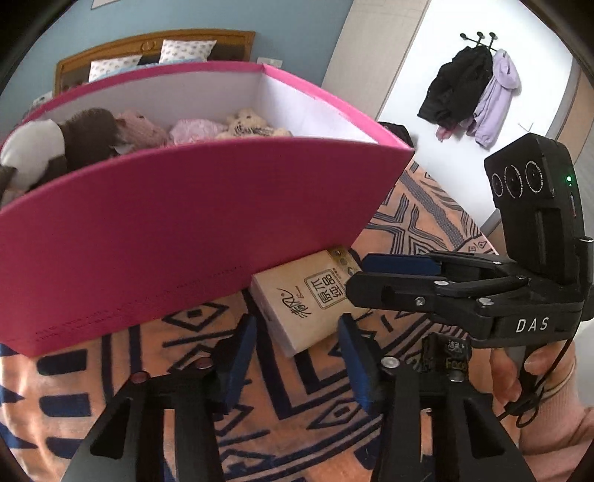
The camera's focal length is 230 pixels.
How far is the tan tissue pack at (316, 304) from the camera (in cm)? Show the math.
Physical size ~ 5.0 cm
Edge pixels: (295, 260), (330, 334)
Size in the image = sqrt((330 - 295)**2 + (334 - 260)**2) = 82 px
Depth = focal length * physical size / size in the image = 230 * 5.0 / 82 = 14.0 cm
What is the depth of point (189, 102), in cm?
20.1
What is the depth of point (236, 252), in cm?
10.9
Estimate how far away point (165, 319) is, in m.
0.120
